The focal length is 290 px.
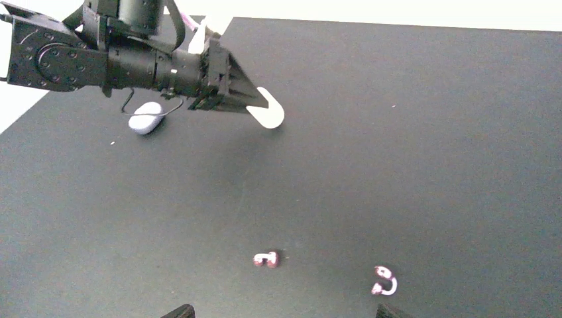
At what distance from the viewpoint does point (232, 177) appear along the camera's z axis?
403 millimetres

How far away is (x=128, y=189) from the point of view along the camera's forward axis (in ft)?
1.386

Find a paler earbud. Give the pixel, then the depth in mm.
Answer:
(393, 285), 287 mm

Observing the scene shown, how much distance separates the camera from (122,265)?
35.4 centimetres

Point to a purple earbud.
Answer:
(272,258)

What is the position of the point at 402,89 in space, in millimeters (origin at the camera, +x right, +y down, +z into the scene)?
(195, -111, 447)

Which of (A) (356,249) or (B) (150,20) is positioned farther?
(A) (356,249)

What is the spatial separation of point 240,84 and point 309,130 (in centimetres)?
12.2

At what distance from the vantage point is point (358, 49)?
0.523 metres

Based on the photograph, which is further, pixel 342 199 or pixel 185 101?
pixel 185 101

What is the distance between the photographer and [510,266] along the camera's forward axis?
0.283 meters

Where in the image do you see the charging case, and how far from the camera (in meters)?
[146,118], 0.475 meters

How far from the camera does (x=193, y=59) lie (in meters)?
0.346

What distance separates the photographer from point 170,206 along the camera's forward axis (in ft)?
1.289

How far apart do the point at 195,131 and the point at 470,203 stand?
394mm

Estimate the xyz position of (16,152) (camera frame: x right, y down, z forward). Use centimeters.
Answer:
(-48.1, -1.3, 52.1)

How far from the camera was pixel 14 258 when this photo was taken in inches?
15.28

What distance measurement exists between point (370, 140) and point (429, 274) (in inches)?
7.23

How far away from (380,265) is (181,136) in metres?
0.347

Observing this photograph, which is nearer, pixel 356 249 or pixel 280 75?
pixel 356 249
